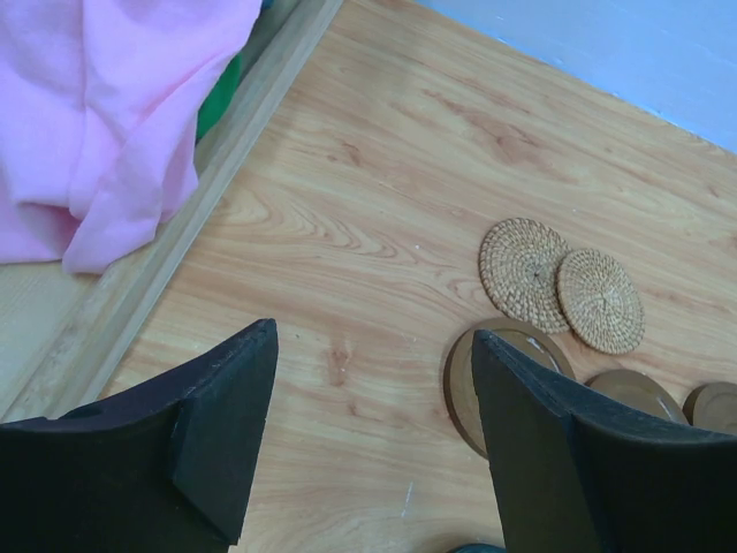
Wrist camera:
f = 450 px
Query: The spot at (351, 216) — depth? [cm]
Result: 35.8 cm
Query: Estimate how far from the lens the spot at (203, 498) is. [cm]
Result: 8.8 cm
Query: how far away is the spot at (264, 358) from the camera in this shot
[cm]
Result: 13.2 cm
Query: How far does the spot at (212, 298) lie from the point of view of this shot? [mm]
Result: 297 mm
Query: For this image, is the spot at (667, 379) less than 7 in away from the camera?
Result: No
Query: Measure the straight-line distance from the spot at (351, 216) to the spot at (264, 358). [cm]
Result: 23.8 cm
